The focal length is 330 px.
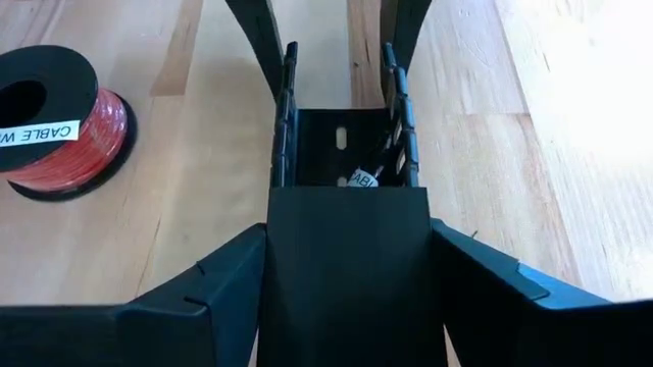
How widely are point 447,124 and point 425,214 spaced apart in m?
0.087

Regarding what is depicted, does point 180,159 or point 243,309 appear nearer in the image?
point 243,309

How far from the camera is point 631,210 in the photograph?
0.144 meters

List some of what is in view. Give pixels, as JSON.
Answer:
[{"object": "red wire spool", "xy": [61, 122]}]

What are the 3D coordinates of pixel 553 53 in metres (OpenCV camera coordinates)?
(0.124, -0.071, 0.179)

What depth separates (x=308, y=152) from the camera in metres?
0.158

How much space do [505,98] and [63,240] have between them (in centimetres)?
22.3

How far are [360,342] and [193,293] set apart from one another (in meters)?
0.043

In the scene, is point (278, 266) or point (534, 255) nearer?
point (278, 266)

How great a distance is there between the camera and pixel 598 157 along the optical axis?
15.4cm

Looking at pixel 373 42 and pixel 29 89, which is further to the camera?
pixel 373 42

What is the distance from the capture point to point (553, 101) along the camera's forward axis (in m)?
0.167

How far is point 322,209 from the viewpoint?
3.69 inches

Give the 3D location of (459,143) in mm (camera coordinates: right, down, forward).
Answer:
(65, -20, 160)

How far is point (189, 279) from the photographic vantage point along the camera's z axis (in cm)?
6.7

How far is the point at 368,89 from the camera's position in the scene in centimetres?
17.5

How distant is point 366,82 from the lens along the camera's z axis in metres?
0.177

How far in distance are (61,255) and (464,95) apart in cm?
20.6
